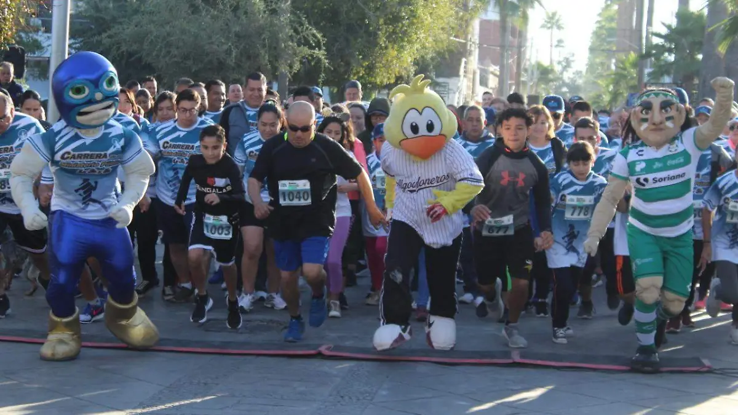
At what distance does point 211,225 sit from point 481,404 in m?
3.24

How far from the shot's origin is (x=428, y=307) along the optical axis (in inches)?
344

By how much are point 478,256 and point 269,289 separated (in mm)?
2538

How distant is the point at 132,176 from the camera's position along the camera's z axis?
746 cm

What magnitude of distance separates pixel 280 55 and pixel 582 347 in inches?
650

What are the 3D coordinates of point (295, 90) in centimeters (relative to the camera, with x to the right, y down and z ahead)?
(-81, -129, 1124)

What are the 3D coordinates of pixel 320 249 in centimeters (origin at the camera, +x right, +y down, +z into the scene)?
(-37, 33, 784)

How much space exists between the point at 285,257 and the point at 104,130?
65.4 inches

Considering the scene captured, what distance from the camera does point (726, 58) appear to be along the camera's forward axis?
2056 cm

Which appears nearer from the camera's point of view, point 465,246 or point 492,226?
point 492,226

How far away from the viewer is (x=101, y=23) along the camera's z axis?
30875mm

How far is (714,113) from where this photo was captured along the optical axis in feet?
23.1

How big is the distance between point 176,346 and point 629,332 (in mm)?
3937

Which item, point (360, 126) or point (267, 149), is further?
point (360, 126)

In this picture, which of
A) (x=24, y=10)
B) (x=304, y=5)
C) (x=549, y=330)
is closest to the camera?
(x=549, y=330)

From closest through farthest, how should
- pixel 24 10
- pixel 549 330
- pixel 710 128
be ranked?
1. pixel 710 128
2. pixel 549 330
3. pixel 24 10

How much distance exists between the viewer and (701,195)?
9.20 m

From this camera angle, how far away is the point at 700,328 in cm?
912

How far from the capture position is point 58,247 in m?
7.21

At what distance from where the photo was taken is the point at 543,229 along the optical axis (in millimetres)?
7977

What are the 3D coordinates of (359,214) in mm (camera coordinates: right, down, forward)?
(-97, 69, 10352)

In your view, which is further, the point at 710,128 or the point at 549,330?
the point at 549,330

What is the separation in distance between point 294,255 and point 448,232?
1.25 m
